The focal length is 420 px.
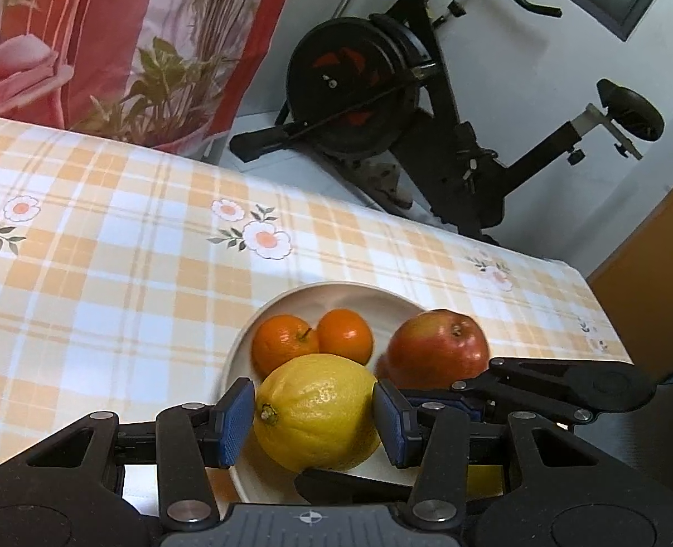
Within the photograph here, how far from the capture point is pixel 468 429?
9.4 centimetres

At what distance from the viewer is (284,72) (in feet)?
4.573

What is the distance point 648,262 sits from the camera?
2.256 feet

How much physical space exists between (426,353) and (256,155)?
3.877 feet

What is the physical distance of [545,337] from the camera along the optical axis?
405 millimetres

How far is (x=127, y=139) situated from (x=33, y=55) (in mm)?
292

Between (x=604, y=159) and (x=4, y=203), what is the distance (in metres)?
1.473

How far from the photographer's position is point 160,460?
0.071 meters

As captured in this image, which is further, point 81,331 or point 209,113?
point 209,113

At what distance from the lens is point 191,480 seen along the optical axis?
6.5 centimetres

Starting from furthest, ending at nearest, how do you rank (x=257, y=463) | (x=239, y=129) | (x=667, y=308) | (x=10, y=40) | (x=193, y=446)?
(x=239, y=129), (x=667, y=308), (x=10, y=40), (x=257, y=463), (x=193, y=446)

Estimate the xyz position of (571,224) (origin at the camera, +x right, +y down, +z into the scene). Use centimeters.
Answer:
(81.6, -17.3, 127.8)

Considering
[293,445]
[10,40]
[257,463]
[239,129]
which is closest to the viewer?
[293,445]

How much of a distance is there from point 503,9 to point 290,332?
1.403m

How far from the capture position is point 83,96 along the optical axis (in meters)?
0.478

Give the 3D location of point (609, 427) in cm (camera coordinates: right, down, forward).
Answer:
(11.2, 6.1, 13.4)

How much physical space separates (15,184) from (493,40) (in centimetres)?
140.7

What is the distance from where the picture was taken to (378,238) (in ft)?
1.242

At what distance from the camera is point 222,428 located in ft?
0.334

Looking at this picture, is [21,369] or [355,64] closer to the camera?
[21,369]

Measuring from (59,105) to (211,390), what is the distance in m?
0.488

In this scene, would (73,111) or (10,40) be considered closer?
(10,40)

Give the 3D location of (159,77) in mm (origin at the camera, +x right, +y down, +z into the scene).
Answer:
(-291, -332, 598)
